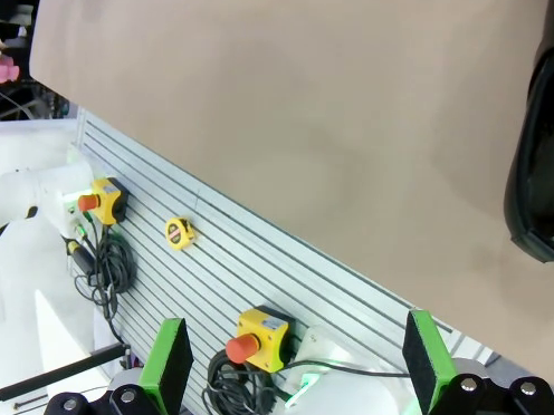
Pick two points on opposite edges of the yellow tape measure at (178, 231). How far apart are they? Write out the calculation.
Actual span ≈ 5.8 cm
Edges: (174, 217), (184, 247)
Span in the image = sqrt((184 - 174)^2 + (247 - 217)^2) = 32 px
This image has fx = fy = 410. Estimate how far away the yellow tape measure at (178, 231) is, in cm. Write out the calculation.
Depth = focal length * actual span / span in the image = 410 * 5.8 / 32 = 74.3 cm
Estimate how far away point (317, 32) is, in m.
0.37
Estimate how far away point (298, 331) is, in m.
0.61
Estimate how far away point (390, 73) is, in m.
0.34
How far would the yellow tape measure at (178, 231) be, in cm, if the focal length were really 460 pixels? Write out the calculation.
Depth = focal length * actual span / span in the image = 460 * 5.8 / 32 = 83.4 cm
